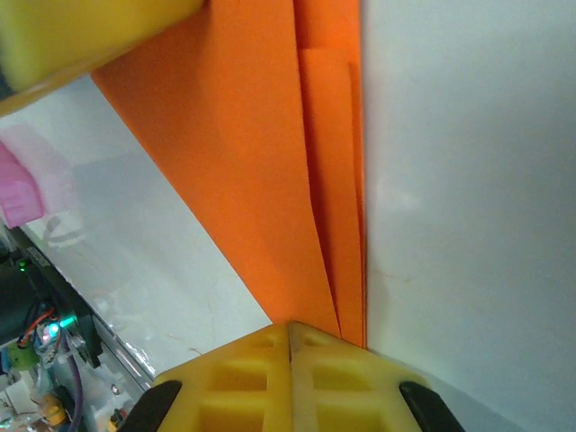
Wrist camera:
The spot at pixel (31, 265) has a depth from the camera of 33 cm.
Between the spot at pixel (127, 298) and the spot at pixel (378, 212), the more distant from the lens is the spot at pixel (127, 298).
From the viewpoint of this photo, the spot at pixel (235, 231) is 9 cm away.
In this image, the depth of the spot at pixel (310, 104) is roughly 6 cm.
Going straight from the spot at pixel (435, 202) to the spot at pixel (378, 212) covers 1 cm.
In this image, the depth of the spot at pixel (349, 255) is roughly 7 cm.
